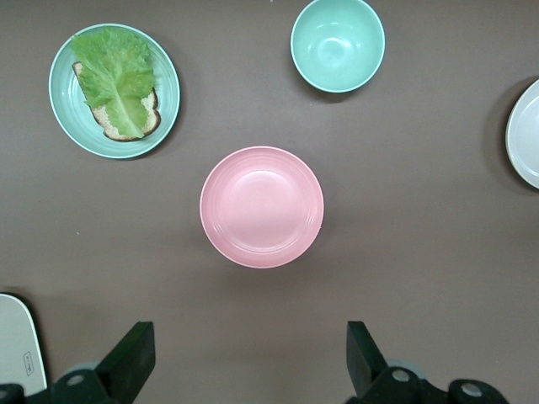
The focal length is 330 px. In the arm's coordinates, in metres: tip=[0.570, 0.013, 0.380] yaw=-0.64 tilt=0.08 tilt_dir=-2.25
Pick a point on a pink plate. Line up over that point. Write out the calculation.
Pink plate: pixel (261, 198)
Going straight down, the gripper lands at: (266, 204)
Offset right in the image: about -0.008 m
Offset up in the image: about 0.011 m
Image right, in the arm's axes = (cos(yaw), sin(yaw)) = (cos(-0.64), sin(-0.64)) = (0.802, -0.597)
Image up, in the arm's axes = (-sin(yaw), cos(yaw)) = (0.597, 0.802)
Move = offset right * image right + offset up * image up = -0.008 * (0.802, -0.597) + 0.011 * (0.597, 0.802) = (0.000, 0.014) m
New position = tip + move = (0.570, 0.013) + (0.000, 0.014) = (0.570, 0.027) m
Distance to move = sqrt(0.000^2 + 0.014^2) = 0.014 m
Lined up before moving (within 0.02 m)? 0.014 < 0.02, so yes
